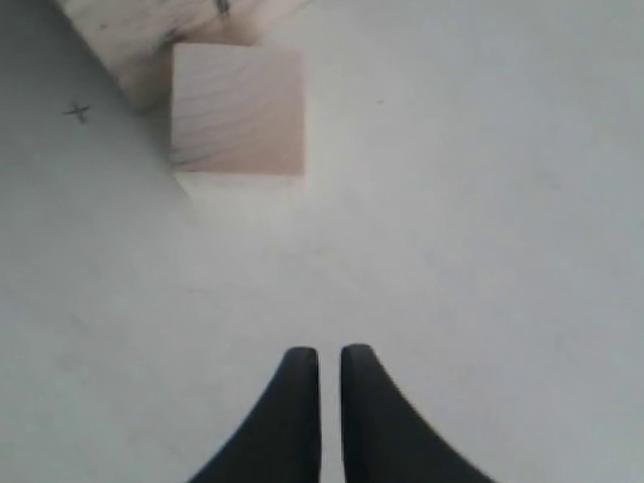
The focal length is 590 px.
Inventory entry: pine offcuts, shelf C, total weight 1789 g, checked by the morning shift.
Between point (186, 261) and point (388, 434), which is nearer the lens?
point (388, 434)
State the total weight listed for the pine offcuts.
1789 g
If I'm looking through this camera, how far away is the small block at (239, 107), in centimetres? Leave out the unit.
17.1
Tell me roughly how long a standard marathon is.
A standard marathon is about 42.2 kilometres long.
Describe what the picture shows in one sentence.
A pale wooden cube sits on a whitish surface beside another piece of wood, with a small cross mark to its left and dark robot fingers at the bottom edge.
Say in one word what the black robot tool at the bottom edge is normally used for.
Grasping
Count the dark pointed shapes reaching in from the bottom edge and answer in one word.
Two
